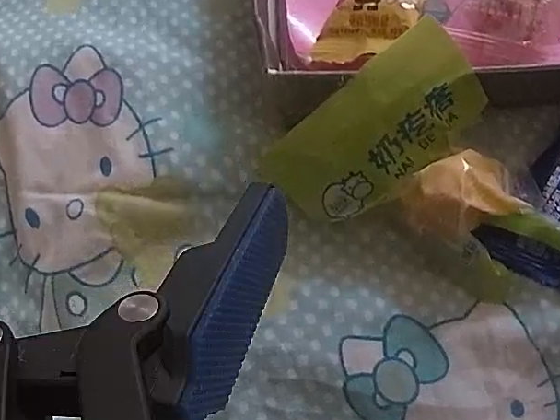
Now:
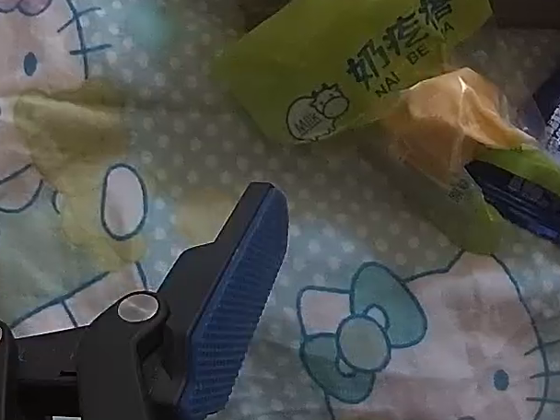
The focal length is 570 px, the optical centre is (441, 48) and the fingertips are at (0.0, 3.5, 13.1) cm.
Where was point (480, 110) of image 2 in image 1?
[480, 184]
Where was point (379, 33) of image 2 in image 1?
[392, 128]
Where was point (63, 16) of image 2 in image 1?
[130, 126]
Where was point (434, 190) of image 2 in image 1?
[449, 252]
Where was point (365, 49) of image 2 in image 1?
[382, 141]
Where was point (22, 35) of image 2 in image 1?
[96, 143]
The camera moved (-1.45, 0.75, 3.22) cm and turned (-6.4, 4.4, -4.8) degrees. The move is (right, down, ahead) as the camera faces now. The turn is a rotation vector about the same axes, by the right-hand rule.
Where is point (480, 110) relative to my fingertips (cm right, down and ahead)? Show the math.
Match in image 1: (480, 184)
Lens distortion: small
Corrected for the turn = (480, 184) rotated by (6.4, -4.4, 4.8) degrees = (427, 119)
Disparity in x = 427 - 480 = -53 px
Pixels from centre = 427 - 441 = -14 px
Depth = (focal length * move right - pixels from centre * move ahead) / disparity = (570 * (-1.45) - (-14) * 3.22) / (-53) = (-826.5 - (-45.08)) / (-53) = -781.42 / (-53) = 14.7 cm
Right of the camera = (x - centre x) * depth / focal length = (480 - 441) * 14.7 / 570 = 1.0 cm
Down from the camera = (y - centre y) * depth / focal length = (110 - 48) * 14.7 / 570 = 1.6 cm
Offset = (right, down, depth) - fingertips = (1.0, 1.6, 14.7) - (0.0, 3.5, 13.1) = (1.0, -1.9, 1.6) cm
Between the fingers? no
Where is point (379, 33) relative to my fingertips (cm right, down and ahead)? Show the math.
Match in image 1: (392, 128)
Lens distortion: small
Corrected for the turn = (392, 128) rotated by (6.4, -4.4, 4.8) degrees = (344, 58)
Disparity in x = 344 - 379 = -35 px
Pixels from centre = 344 - 441 = -97 px
Depth = (focal length * move right - pixels from centre * move ahead) / disparity = (570 * (-1.45) - (-97) * 3.22) / (-35) = (-826.5 - (-312.34)) / (-35) = -514.16 / (-35) = 14.7 cm
Right of the camera = (x - centre x) * depth / focal length = (379 - 441) * 14.7 / 570 = -1.6 cm
Down from the camera = (y - centre y) * depth / focal length = (33 - 48) * 14.7 / 570 = -0.4 cm
Offset = (right, down, depth) - fingertips = (-1.6, -0.4, 14.7) - (0.0, 3.5, 13.1) = (-1.6, -3.9, 1.6) cm
Between the fingers? no
